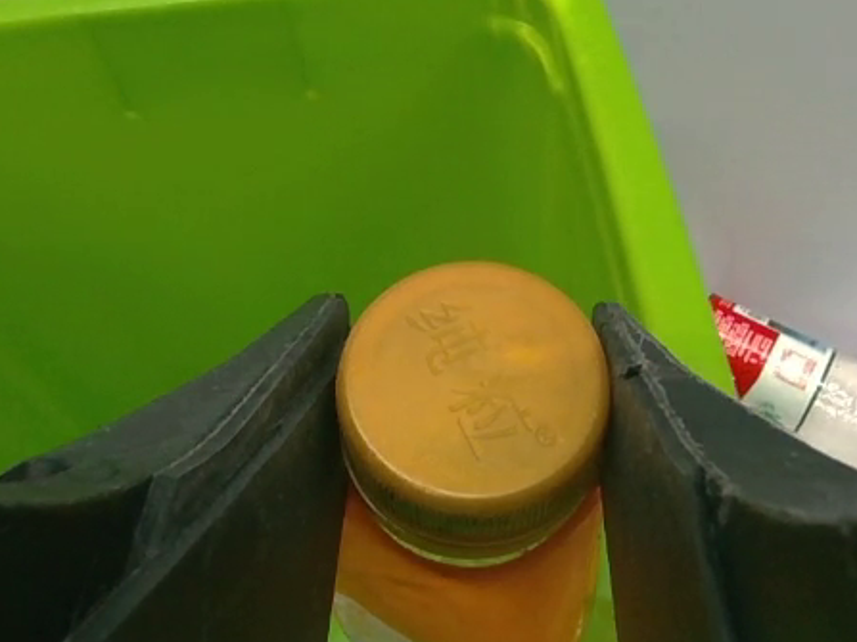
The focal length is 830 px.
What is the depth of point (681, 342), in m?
0.196
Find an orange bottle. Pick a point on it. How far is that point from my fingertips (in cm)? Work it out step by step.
Where the fingertips would meet: at (471, 315), depth ≈ 14.9 cm
Orange bottle: at (472, 391), depth ≈ 11.0 cm
Forward = object depth − fingertip depth = 11.0 − 14.9 = -3.9 cm
Right of the fingertips ≈ 0.2 cm
Down from the fingertips ≈ 0.6 cm
Straight-line distance = √(forward² + right² + down²) = √((-3.9)² + 0.2² + 0.6²) = 4.0 cm
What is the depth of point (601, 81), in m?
0.258
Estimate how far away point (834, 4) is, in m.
0.406
